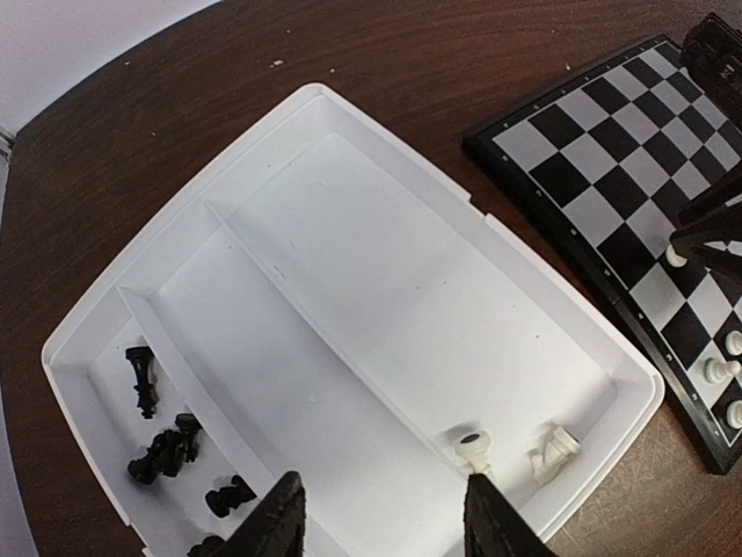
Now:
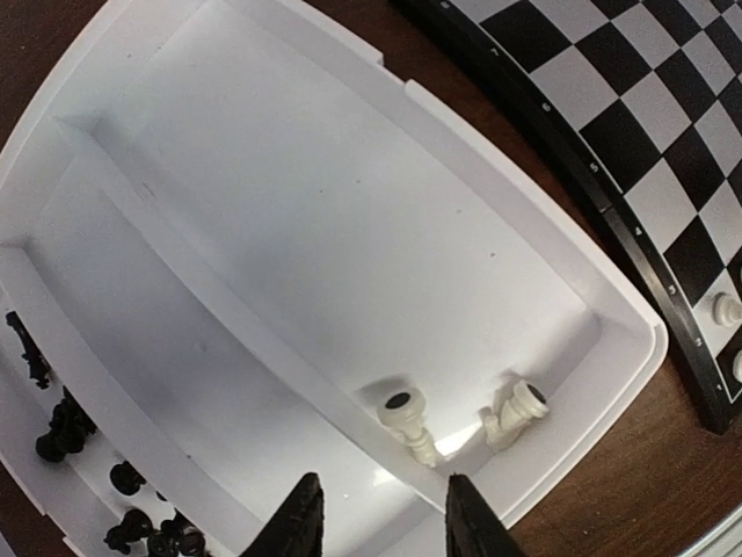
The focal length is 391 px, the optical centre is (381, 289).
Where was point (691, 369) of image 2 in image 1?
[691, 419]
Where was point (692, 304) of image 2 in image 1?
[686, 368]
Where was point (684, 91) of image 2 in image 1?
[673, 210]
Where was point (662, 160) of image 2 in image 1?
[657, 264]
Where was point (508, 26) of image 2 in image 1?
[547, 172]
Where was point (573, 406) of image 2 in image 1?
[599, 442]
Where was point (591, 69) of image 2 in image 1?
[605, 201]
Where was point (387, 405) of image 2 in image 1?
[462, 441]
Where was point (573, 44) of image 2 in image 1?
[592, 185]
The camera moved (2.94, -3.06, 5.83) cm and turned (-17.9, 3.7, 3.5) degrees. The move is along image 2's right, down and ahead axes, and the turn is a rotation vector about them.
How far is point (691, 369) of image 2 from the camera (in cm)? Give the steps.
Same point in image 1: (691, 419)
Lens distortion: too large to triangulate
Depth ≈ 14.3 cm
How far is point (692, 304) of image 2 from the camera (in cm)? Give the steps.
Same point in image 1: (686, 368)
Lens distortion: too large to triangulate
Depth ≈ 14.0 cm
